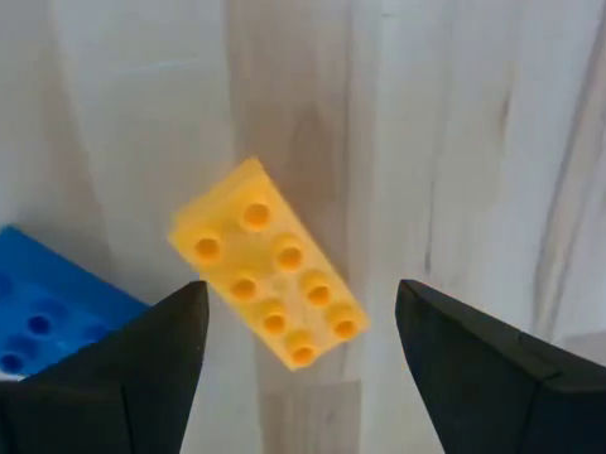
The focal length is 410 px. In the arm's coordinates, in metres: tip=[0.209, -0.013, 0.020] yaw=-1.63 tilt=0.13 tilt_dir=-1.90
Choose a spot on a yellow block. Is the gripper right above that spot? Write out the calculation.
Yellow block: at (269, 264)
Spot straight below the gripper: (296, 280)
Offset right in the picture ~ -0.007 m
Offset up in the picture ~ 0.006 m
Picture right, in the arm's axes = (cos(yaw), sin(yaw)) = (cos(-1.63), sin(-1.63)) = (-0.059, -0.998)
Picture up, in the arm's axes = (-sin(yaw), cos(yaw)) = (0.998, -0.059)
Move = offset right * picture right + offset up * picture up = -0.007 * (-0.059, -0.998) + 0.006 * (0.998, -0.059) = (0.006, 0.007) m
Goal = tip + move = (0.209, -0.013) + (0.006, 0.007) = (0.215, -0.006) m
Distance to move = sqrt(0.006**2 + 0.007**2) = 0.009 m
Lined up (within 0.02 m)? 0.009 < 0.02, so yes
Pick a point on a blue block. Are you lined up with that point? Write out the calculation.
Blue block: at (22, 303)
Spot straight below the gripper: (296, 280)
Offset right in the picture ~ -0.078 m
Offset up in the picture ~ -0.006 m
Picture right, in the arm's axes = (cos(yaw), sin(yaw)) = (cos(-1.63), sin(-1.63)) = (-0.059, -0.998)
Picture up, in the arm's axes = (-sin(yaw), cos(yaw)) = (0.998, -0.059)
Move = offset right * picture right + offset up * picture up = -0.078 * (-0.059, -0.998) + (-0.006) * (0.998, -0.059) = (-0.001, 0.078) m
Goal = tip + move = (0.209, -0.013) + (-0.001, 0.078) = (0.208, 0.065) m
Distance to move = sqrt((-0.001)**2 + 0.078**2) = 0.078 m
Lined up (within 0.02 m)? 0.078 >= 0.02, so no
